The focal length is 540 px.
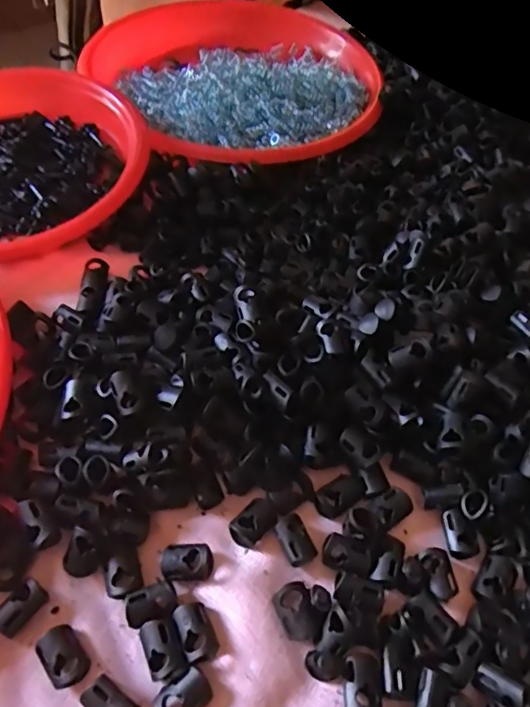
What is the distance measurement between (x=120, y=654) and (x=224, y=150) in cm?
29.7

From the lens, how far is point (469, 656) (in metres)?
0.205

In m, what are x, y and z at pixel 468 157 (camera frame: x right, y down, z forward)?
(0.140, -0.135, 0.374)

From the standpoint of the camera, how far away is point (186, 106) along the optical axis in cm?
38.3

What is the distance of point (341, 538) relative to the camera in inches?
9.08

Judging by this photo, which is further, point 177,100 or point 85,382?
point 177,100

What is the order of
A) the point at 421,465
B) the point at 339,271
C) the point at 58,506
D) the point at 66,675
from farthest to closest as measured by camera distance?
1. the point at 339,271
2. the point at 421,465
3. the point at 58,506
4. the point at 66,675

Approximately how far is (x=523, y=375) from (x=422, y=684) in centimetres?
14.3

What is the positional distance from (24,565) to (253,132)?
30.0 cm

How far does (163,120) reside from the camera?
381 millimetres

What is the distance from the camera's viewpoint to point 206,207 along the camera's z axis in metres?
0.330

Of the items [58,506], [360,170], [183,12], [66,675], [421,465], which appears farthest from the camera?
[183,12]

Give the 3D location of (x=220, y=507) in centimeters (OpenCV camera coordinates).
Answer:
(-2.0, 6.8, 24.1)

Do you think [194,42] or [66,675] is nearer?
[66,675]

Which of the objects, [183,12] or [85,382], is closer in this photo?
[85,382]

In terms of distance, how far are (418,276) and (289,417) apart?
0.390 feet

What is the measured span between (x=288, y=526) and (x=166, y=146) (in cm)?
25.2

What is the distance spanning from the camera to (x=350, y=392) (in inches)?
9.68

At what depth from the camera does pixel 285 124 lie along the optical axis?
38.1 cm

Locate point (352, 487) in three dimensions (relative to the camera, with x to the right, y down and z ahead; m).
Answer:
(0.040, 0.061, 0.247)

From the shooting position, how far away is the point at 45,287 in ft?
1.023

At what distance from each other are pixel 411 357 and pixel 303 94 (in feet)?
0.788

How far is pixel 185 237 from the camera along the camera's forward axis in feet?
1.059
